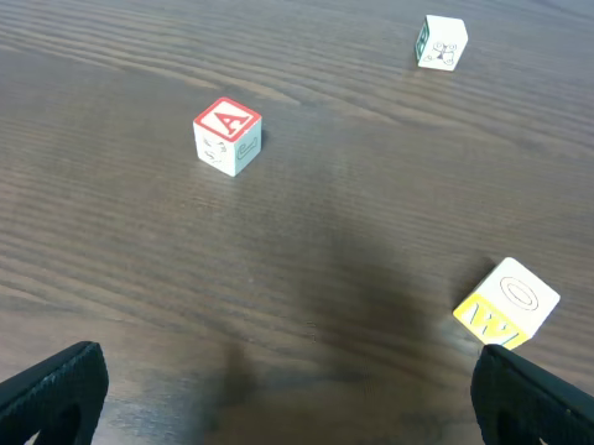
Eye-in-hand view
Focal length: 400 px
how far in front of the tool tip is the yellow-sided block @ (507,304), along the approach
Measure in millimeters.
In the gripper's forward direction, the gap from the tips to the yellow-sided block @ (507,304) measures 78 millimeters.
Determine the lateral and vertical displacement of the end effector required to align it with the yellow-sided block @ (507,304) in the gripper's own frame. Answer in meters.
The alignment correction needed for the yellow-sided block @ (507,304) in the end effector's frame is 0.102 meters right and 0.042 meters down.
